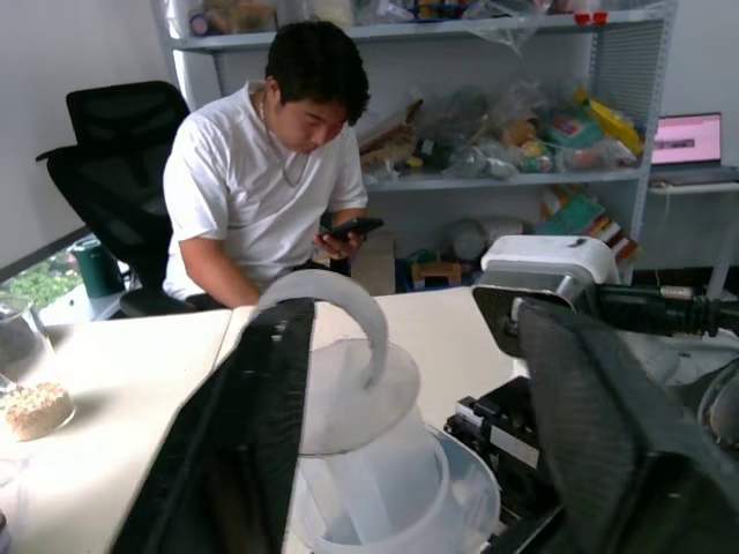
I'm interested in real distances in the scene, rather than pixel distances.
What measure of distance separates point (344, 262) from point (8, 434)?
2.819ft

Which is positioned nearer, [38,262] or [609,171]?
[38,262]

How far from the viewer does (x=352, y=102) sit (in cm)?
86.7

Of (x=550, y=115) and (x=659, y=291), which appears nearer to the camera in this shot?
(x=659, y=291)

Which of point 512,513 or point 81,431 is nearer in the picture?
point 512,513

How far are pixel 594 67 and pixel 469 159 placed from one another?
68.1cm

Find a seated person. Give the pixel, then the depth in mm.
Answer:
[271,195], 1020 mm

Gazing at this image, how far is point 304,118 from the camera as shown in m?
0.888

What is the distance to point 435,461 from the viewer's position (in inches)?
5.92

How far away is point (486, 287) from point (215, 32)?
1385 mm

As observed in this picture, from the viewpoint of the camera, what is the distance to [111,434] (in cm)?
42.3

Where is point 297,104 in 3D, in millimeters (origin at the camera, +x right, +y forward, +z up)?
(-137, 866, 333)

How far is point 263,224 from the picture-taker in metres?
1.030

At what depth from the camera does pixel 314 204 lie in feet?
3.616

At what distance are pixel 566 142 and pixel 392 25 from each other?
2.217 ft

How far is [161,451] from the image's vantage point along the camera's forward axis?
6.4cm

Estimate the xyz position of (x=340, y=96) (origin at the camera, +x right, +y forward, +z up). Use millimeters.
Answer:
(-54, 849, 342)

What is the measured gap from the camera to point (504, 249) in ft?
0.538
